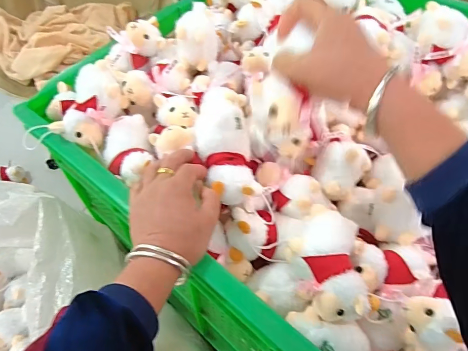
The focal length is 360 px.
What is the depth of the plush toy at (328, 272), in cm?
40.8
